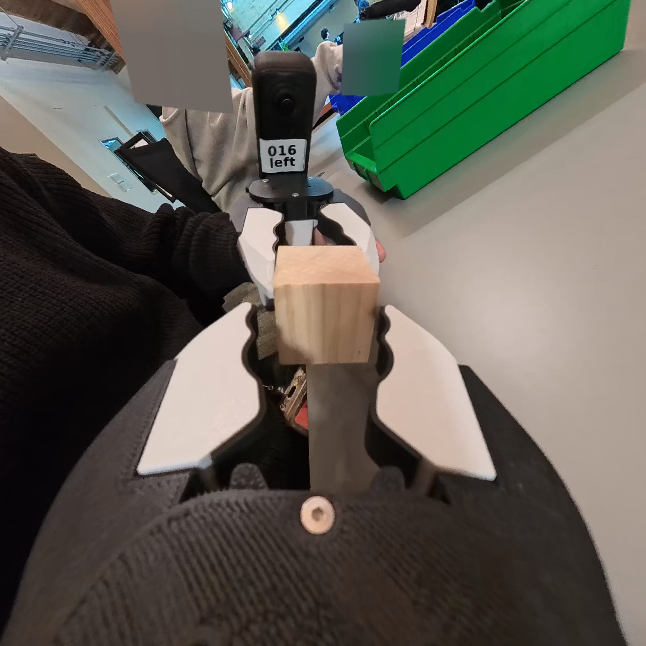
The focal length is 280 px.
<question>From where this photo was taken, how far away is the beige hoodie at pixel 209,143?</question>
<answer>83.7 centimetres</answer>
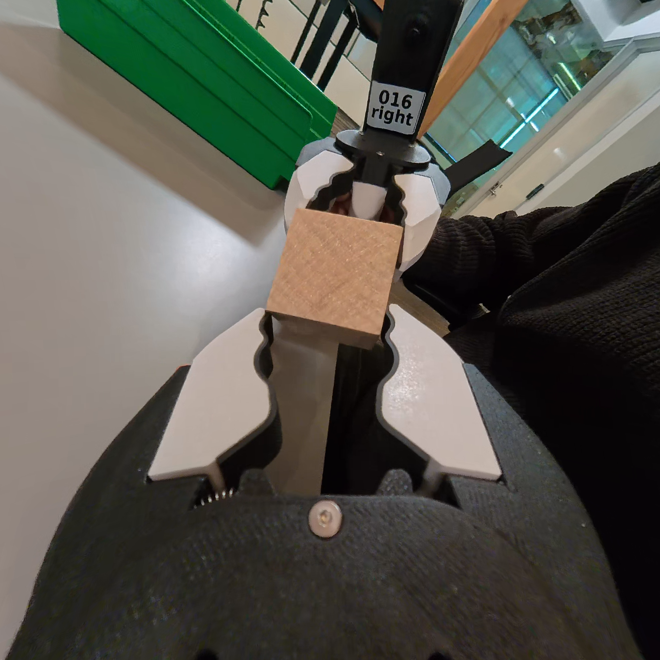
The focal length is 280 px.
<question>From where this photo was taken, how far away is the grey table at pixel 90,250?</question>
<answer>17.5 centimetres</answer>
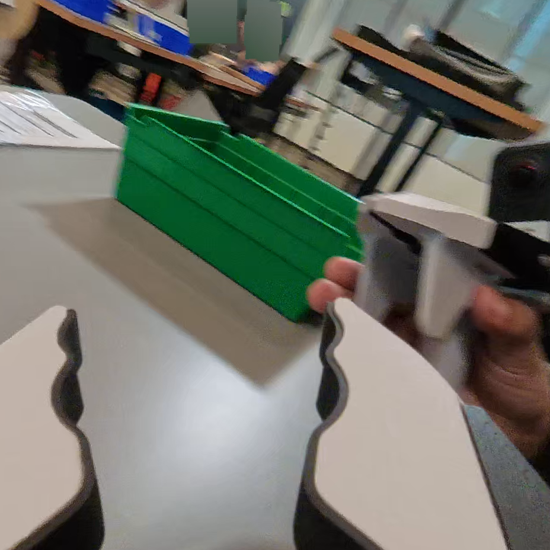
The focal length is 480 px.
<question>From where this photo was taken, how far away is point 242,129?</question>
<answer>373.8 centimetres</answer>
